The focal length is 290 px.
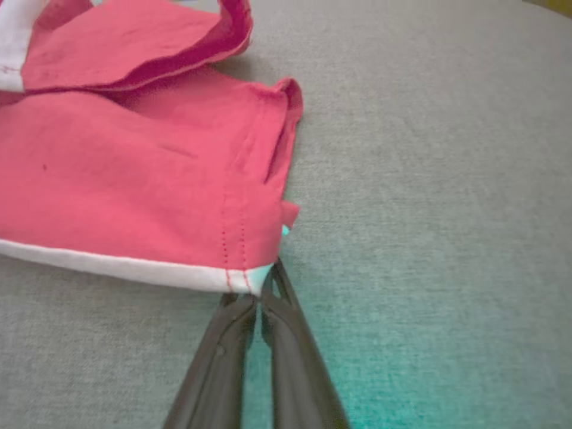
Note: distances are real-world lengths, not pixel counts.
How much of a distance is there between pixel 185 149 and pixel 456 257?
0.125 meters

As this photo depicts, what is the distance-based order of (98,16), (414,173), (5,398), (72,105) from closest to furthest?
1. (5,398)
2. (72,105)
3. (414,173)
4. (98,16)

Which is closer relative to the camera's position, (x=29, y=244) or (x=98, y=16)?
(x=29, y=244)

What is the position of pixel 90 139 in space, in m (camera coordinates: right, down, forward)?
(-0.079, -0.031, 0.114)

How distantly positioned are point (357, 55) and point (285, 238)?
0.155m

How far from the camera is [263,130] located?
14.7cm

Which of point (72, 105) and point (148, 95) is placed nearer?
point (72, 105)

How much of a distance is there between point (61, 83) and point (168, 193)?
0.088 meters

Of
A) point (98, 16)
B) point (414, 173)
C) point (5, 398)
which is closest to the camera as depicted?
point (5, 398)

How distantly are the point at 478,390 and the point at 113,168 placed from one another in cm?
15.4

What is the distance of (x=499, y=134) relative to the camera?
16.9 cm

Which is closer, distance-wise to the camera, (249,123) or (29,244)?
(29,244)

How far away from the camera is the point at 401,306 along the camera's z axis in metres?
0.113

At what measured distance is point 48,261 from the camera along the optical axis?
0.099 meters

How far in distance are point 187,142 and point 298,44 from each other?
0.133m

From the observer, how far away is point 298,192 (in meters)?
0.138

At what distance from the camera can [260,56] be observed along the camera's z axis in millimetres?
208

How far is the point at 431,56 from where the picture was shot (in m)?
0.219

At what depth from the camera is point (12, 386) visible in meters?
0.089

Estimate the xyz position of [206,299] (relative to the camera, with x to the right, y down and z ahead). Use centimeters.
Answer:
(-3.1, 3.3, 10.9)

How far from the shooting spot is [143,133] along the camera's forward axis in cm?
12.6

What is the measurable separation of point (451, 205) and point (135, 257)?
0.134 metres

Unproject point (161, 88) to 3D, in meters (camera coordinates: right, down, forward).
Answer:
(-0.067, -0.067, 0.156)
